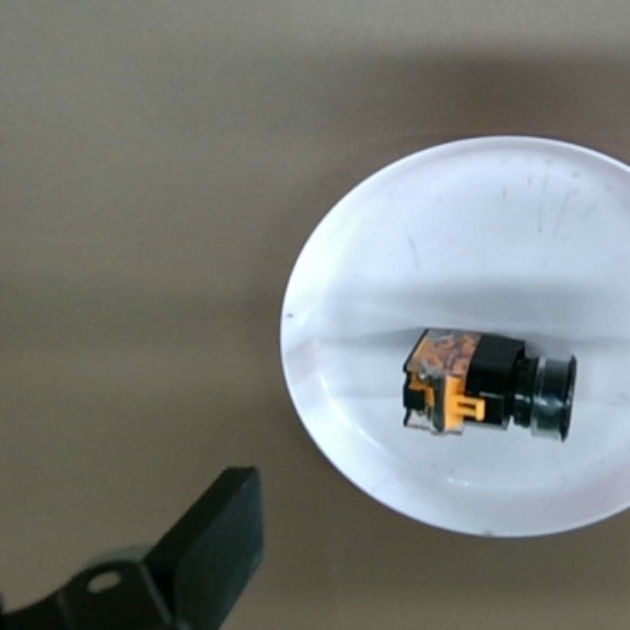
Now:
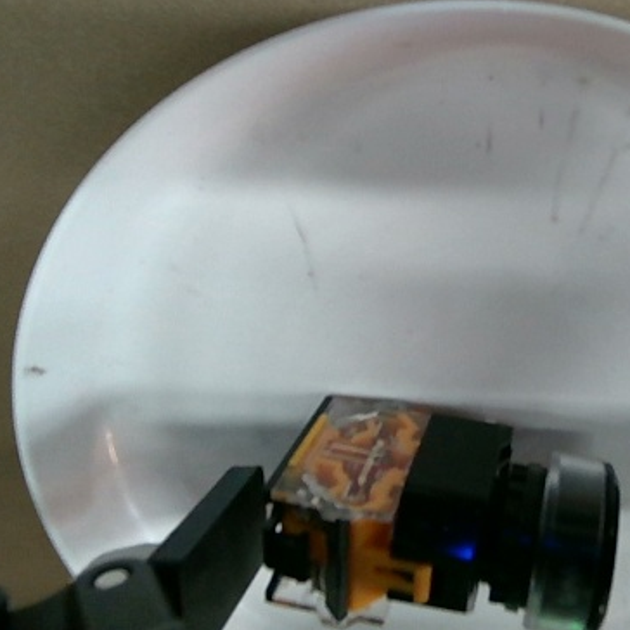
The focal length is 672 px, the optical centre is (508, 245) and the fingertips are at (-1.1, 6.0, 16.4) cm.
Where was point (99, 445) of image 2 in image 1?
[313, 354]
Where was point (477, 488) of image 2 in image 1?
[505, 364]
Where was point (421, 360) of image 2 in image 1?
[475, 306]
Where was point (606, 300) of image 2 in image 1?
[571, 271]
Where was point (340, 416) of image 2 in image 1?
[433, 337]
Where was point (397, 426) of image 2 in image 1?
[463, 341]
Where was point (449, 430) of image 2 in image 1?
[490, 341]
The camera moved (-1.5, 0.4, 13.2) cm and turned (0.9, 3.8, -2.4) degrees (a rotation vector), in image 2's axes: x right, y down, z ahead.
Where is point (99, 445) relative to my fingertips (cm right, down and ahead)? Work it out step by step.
Match in image 1: (313, 354)
Lens distortion: small
With the camera's turn undone = (313, 354) rotated by (-0.9, -3.8, 2.4) degrees = (258, 358)
Disparity in x = 258 - 99 = 159 px
Pixels from centre = 258 - 508 = -250 px
Depth = (focal length * move right - pixels from centre * move ahead) / disparity = (672 * (-1.5) - (-250) * 13.2) / 159 = (-1008 - (-3300)) / 159 = 2292 / 159 = 14.4 cm
Right of the camera = (x - centre x) * depth / focal length = (99 - 508) * 14.4 / 672 = -8.8 cm
Down from the camera = (y - centre y) * depth / focal length = (445 - 245) * 14.4 / 672 = 4.3 cm
From the fingertips = (right, down, depth) - fingertips = (-8.8, 4.3, 14.4) - (-1.1, 6.0, 16.4) = (-7.7, -1.7, -2.0) cm
Would closing now pinch that exact spot? no
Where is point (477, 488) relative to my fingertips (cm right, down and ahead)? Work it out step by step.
Match in image 1: (505, 364)
Lens distortion: small
With the camera's turn undone = (505, 364) rotated by (-0.9, -3.8, 2.4) degrees = (455, 374)
Disparity in y = 374 - 488 = -114 px
Pixels from centre = 374 - 245 = 129 px
Depth = (focal length * move down - pixels from centre * move ahead) / disparity = (672 * 0.4 - 129 * 13.2) / (-114) = (268.8 - 1702.8) / (-114) = -1434 / (-114) = 12.6 cm
Right of the camera = (x - centre x) * depth / focal length = (477 - 508) * 12.6 / 672 = -0.6 cm
Down from the camera = (y - centre y) * depth / focal length = (488 - 245) * 12.6 / 672 = 4.6 cm
From the fingertips = (right, down, depth) - fingertips = (-0.6, 4.6, 12.6) - (-1.1, 6.0, 16.4) = (0.5, -1.4, -3.8) cm
Would closing now pinch that exact spot? no
